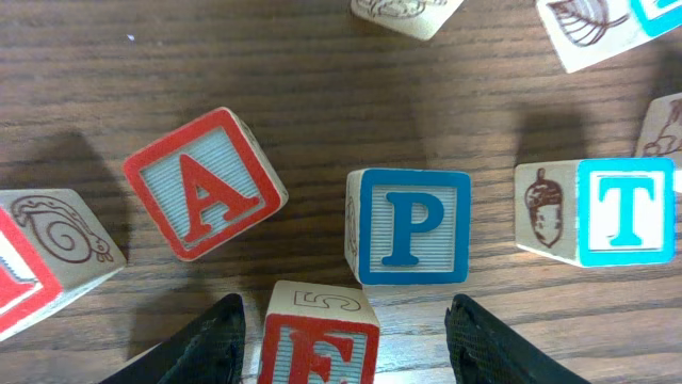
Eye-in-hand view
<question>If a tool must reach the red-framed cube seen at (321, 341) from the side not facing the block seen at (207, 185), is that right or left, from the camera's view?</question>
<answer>right</answer>
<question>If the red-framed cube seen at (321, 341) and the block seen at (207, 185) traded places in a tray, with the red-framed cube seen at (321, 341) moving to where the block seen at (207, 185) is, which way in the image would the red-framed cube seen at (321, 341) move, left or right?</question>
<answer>left</answer>
